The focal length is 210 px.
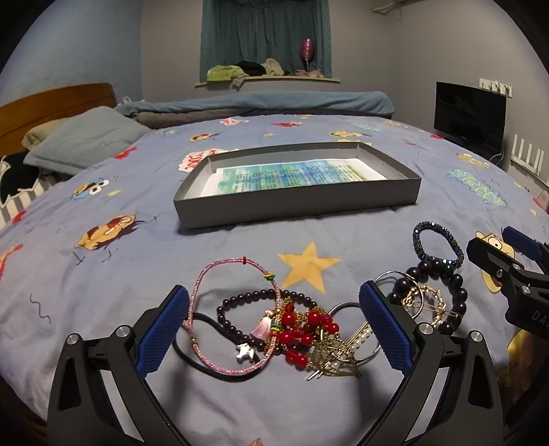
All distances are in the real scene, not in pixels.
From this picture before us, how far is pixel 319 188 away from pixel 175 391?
0.685ft

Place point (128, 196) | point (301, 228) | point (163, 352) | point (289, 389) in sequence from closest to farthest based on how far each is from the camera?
1. point (163, 352)
2. point (289, 389)
3. point (301, 228)
4. point (128, 196)

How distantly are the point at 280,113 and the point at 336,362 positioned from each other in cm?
124.1

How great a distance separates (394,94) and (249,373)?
9.094 ft

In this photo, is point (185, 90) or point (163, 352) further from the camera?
point (185, 90)

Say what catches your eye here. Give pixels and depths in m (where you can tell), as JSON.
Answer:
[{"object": "cartoon-print bedspread", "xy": [103, 274], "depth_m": 0.147}, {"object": "dark purple bead bracelet", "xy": [240, 302]}, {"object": "pink cord bracelet", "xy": [220, 274]}, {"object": "grey box", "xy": [295, 206], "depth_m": 0.212}, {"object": "black hair tie", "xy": [206, 357]}, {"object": "gold hairpin", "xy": [329, 357], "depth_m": 0.110}]

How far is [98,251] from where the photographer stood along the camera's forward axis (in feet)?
0.57

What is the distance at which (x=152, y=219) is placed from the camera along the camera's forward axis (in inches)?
9.66

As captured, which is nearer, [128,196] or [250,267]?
[250,267]

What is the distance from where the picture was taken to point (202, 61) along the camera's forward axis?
5.438 feet

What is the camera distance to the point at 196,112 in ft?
3.36

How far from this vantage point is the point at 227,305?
14.2cm

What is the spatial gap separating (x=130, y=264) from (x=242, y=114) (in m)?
1.15

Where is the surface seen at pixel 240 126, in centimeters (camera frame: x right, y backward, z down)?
(-14.2, -80.1, -41.8)

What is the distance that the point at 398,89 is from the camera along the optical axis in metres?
1.73

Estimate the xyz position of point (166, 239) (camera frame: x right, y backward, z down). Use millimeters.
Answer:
(-112, -201, 14)

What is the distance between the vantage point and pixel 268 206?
0.21 meters

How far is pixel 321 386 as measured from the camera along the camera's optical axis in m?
0.10
